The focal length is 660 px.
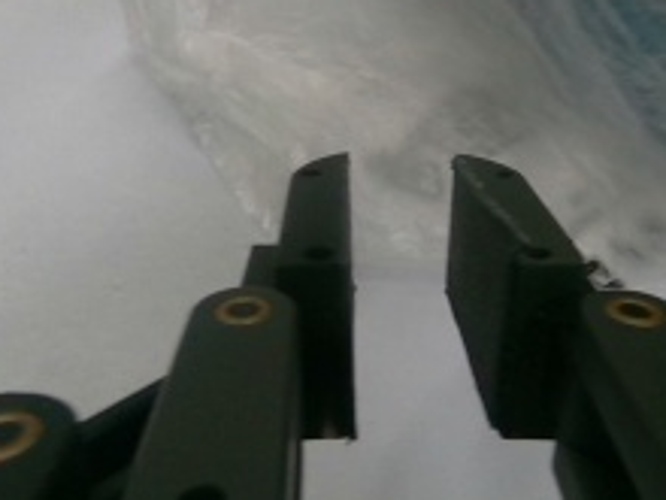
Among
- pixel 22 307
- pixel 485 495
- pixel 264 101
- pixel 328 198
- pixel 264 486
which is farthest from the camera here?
pixel 264 101

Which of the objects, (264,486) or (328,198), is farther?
(328,198)

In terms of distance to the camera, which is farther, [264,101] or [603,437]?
[264,101]

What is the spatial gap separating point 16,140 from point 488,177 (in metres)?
0.165

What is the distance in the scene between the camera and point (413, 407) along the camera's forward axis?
16.4cm

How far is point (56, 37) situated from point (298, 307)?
201 millimetres

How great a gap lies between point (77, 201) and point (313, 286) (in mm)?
138

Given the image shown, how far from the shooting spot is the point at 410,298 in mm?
181

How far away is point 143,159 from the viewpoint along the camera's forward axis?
0.207m

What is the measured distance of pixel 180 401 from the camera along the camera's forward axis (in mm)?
62

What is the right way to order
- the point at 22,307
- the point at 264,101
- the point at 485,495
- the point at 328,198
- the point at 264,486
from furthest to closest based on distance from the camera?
the point at 264,101 → the point at 22,307 → the point at 485,495 → the point at 328,198 → the point at 264,486

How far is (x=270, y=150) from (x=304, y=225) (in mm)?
115

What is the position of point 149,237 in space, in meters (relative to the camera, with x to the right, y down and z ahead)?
(-0.052, -0.004, 0.190)

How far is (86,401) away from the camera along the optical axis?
0.162 m

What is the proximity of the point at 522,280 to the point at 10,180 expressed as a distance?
171 mm

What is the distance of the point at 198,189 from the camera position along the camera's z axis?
0.200 metres

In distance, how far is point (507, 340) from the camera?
84 mm

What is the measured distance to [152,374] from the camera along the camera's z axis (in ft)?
0.548

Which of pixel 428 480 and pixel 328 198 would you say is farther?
pixel 428 480

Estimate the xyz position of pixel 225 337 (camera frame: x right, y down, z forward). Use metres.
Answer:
(-0.011, 0.009, 0.071)

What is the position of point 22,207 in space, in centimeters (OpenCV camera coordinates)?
(-9.0, -1.3, 19.5)

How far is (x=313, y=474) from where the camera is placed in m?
0.154

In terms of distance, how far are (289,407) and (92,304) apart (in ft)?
0.426
